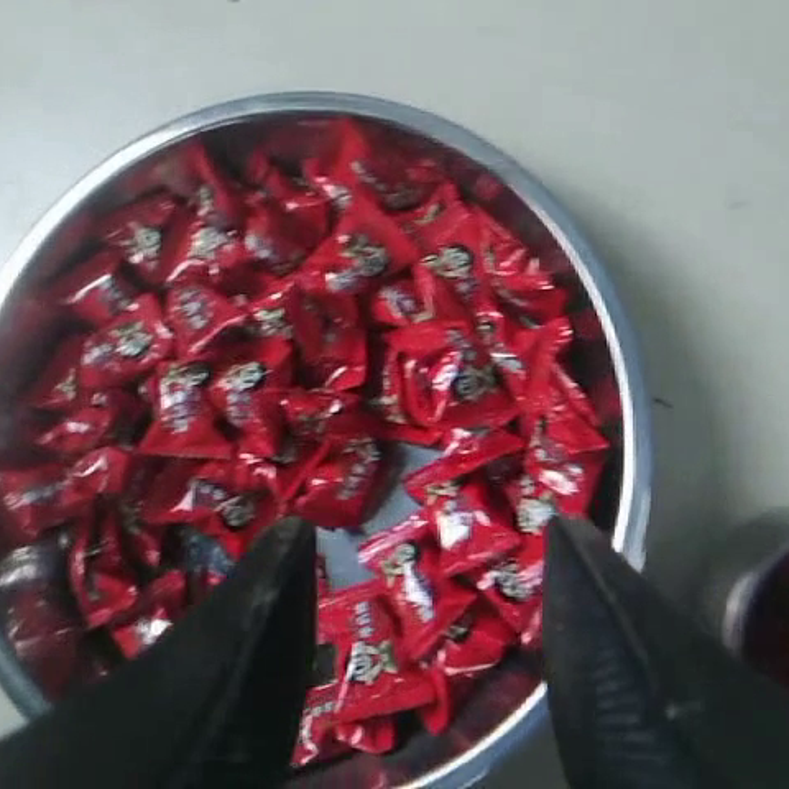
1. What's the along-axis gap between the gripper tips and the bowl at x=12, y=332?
Approx. 174 millimeters.
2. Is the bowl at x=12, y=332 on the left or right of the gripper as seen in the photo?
Easy: left.
